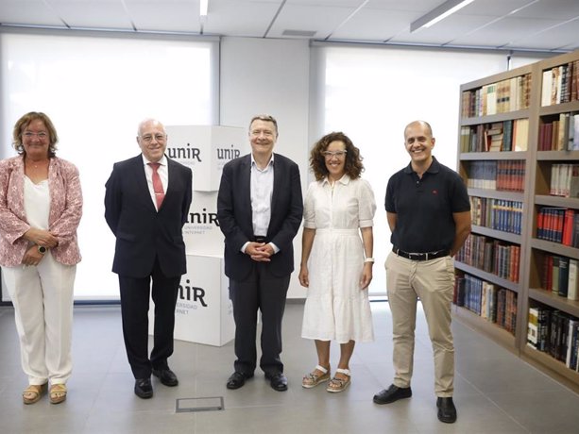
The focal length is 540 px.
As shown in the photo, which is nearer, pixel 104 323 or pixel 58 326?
pixel 58 326

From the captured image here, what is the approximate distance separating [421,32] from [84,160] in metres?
3.50

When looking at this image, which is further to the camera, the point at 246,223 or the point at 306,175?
the point at 306,175

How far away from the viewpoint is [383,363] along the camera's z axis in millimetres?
3949

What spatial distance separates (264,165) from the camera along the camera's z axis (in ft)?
10.9

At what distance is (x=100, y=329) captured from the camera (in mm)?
4708

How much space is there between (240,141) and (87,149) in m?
1.83

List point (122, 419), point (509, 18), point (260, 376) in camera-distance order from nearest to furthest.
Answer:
point (122, 419)
point (260, 376)
point (509, 18)

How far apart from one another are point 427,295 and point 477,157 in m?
2.17

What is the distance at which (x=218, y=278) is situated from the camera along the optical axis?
424cm

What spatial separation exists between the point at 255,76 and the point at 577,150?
3.10m

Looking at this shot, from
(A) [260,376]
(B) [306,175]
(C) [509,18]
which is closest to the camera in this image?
(A) [260,376]

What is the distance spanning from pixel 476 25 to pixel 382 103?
120cm

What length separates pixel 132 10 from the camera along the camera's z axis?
4538 mm

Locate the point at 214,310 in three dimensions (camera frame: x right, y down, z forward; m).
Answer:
(-0.59, 0.74, 4.27)

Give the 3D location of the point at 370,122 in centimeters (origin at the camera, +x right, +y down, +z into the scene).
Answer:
(86, -100, 576)

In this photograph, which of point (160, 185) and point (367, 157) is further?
point (367, 157)

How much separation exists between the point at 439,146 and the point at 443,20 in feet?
5.07

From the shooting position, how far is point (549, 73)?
12.5 feet

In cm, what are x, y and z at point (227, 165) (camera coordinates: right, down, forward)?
(-39, -32, 337)

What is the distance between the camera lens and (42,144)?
122 inches

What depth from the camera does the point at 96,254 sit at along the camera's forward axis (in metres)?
5.46

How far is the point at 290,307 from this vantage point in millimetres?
5653
